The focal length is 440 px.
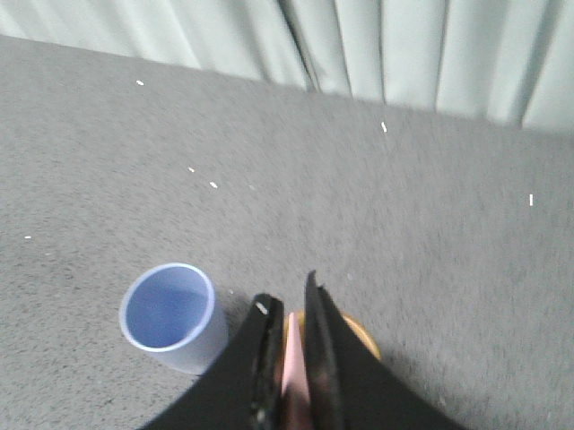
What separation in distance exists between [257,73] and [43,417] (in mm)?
529

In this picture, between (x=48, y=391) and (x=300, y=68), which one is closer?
(x=48, y=391)

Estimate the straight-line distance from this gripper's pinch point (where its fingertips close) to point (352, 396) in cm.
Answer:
4.9

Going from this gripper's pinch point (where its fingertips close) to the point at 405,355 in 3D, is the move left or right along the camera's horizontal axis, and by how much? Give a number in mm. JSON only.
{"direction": "right", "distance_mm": 112}

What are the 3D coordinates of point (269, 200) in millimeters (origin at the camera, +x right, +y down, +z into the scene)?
(-19, -6, 559)

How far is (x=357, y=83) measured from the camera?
62.8 centimetres

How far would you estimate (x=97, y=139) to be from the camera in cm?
67.7

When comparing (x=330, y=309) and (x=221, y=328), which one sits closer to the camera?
(x=330, y=309)

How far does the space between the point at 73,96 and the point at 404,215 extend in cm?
58.1

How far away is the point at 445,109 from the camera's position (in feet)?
1.983

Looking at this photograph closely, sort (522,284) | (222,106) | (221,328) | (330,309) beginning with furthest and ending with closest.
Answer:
1. (222,106)
2. (522,284)
3. (221,328)
4. (330,309)

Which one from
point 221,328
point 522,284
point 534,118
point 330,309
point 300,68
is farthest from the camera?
point 300,68

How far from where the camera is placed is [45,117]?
28.67 inches

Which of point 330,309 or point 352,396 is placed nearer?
point 352,396

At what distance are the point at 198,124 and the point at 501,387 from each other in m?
0.507

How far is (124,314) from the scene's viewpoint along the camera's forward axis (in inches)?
14.41

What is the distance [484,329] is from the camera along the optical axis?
1.392ft

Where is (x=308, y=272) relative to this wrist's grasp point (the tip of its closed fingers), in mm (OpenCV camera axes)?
(24, 43, 370)

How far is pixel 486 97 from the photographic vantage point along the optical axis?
0.564 metres

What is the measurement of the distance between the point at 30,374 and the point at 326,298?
0.471 meters

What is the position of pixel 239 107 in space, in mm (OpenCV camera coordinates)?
(-69, -148, 675)

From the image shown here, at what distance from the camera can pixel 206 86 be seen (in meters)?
0.717

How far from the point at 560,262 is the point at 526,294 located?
0.055 m

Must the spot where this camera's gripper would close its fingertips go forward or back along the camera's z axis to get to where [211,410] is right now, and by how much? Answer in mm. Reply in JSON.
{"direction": "back", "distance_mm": 51}

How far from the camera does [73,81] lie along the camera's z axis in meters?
0.778

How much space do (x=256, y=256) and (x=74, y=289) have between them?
0.702 ft

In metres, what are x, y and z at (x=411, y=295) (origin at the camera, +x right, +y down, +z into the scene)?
(0.131, 0.093, 0.456)
